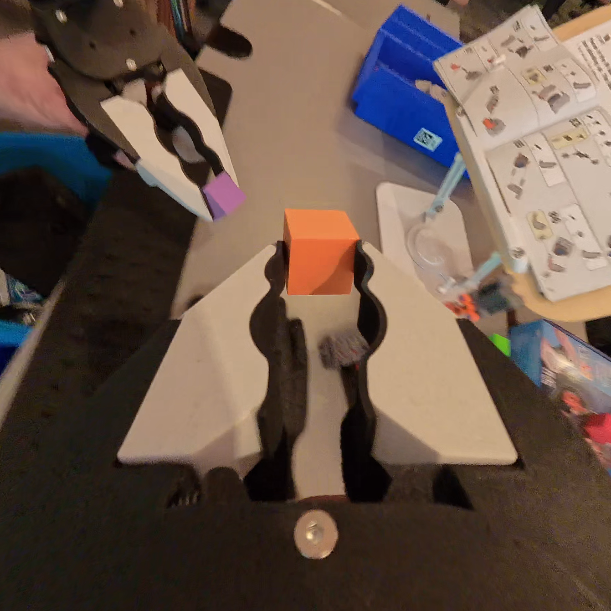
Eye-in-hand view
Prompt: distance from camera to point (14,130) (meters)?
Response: 1.166 meters

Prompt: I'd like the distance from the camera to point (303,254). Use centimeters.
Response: 13.0 centimeters

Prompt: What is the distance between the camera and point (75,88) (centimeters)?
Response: 23.1 centimeters

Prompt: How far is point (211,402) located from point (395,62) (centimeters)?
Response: 82.0 centimeters

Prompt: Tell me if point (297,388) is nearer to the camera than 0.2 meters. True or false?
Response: false

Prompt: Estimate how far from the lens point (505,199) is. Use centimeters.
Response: 38.0 centimeters

